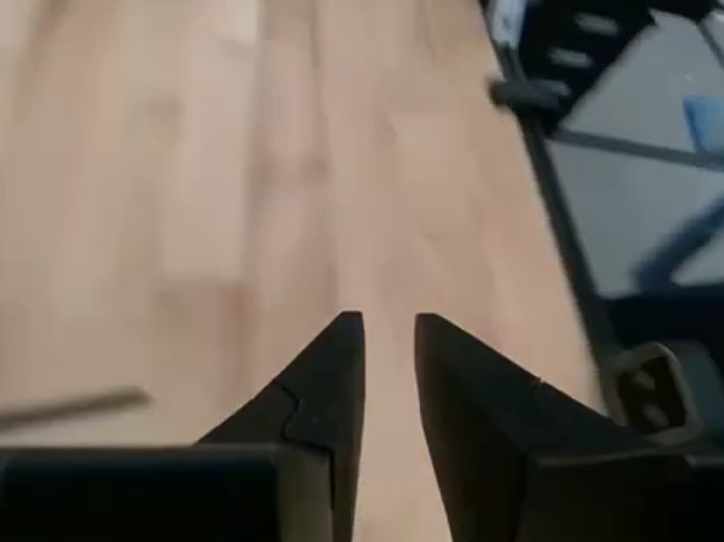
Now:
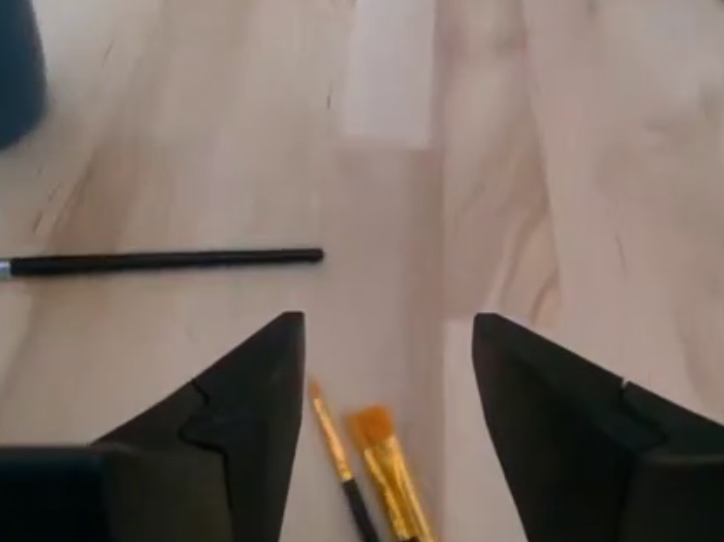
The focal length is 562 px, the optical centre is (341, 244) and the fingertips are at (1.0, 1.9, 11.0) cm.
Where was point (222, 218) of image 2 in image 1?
[54, 371]
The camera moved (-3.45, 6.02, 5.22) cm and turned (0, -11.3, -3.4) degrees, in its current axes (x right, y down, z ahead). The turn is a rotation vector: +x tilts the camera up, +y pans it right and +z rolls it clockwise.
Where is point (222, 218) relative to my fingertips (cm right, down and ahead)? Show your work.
In image 1: (54, 371)
Lens distortion: small
Corrected for the turn = (54, 371) rotated by (0, 11.3, 3.4) degrees = (176, 349)
Disparity in y = 349 - 218 = 131 px
Pixels from centre = 349 - 244 = 105 px
Depth = (focal length * move down - pixels from centre * move ahead) / disparity = (562 * 6.02 - 105 * 5.22) / 131 = (3383.24 - 548.1) / 131 = 2835.14 / 131 = 21.6 cm
Right of the camera = (x - centre x) * depth / focal length = (222 - 341) * 21.6 / 562 = -4.6 cm
Down from the camera = (y - centre y) * depth / focal length = (218 - 244) * 21.6 / 562 = -1.0 cm
From the fingertips = (right, down, depth) - fingertips = (-4.6, -1.0, 21.6) - (1.0, 1.9, 11.0) = (-5.6, -2.9, 10.6) cm
Between the fingers? no
